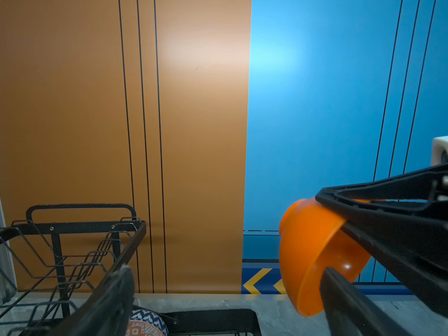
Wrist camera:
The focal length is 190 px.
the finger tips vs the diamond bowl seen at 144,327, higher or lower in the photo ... higher
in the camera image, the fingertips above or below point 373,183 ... below
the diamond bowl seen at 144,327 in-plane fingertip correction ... left by 5.0 inches, down by 9.9 inches
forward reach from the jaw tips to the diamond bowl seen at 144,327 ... 4.1 inches
